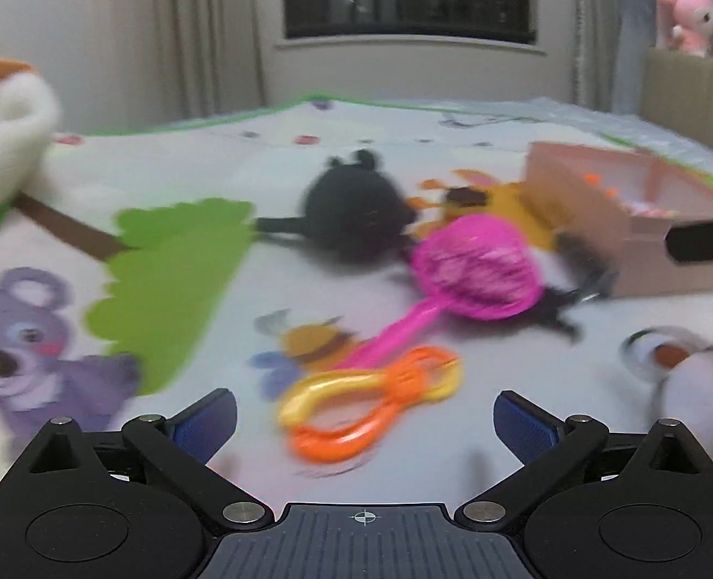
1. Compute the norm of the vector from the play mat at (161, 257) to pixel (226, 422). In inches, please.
8.8 inches
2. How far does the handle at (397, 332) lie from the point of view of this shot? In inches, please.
8.6 inches
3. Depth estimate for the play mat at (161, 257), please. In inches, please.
11.9 inches
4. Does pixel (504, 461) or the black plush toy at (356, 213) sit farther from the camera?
The black plush toy at (356, 213)
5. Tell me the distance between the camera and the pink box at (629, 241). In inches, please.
9.2 inches
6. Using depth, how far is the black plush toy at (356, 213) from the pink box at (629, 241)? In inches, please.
7.6 inches
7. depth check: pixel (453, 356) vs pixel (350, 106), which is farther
Pixel (350, 106)
